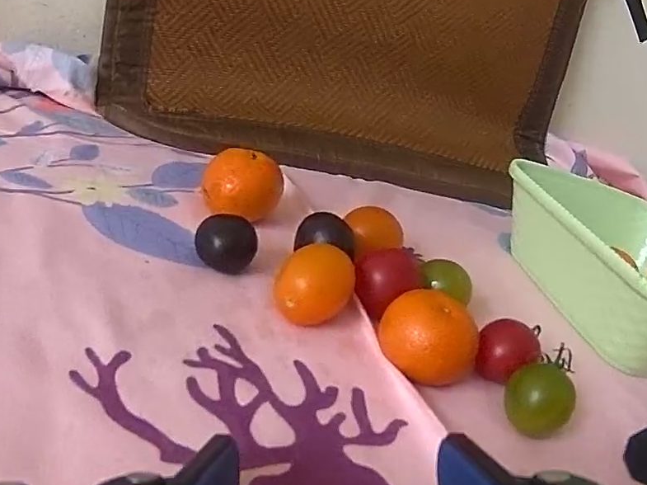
If the large orange seen at (425, 331) and the green fruit seen at (540, 391) traded places, would the green fruit seen at (540, 391) then be on the right or left of the large orange seen at (425, 331) in the photo? Answer in JSON. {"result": "left"}
If you subtract the horizontal image position of the green fruit seen at (540, 391) from that of the large orange seen at (425, 331), measured from the left edge, is the result positive? Answer in JSON. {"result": "no"}
Once the photo is flipped top to bottom, which side of the frame holds the green basket seen at (568, 223), left or right? Answer in JSON. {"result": "right"}
Someone sees this photo directly on a screen. Which half, left or right, should they look at to find the green basket seen at (568, 223)? Answer in JSON. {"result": "right"}
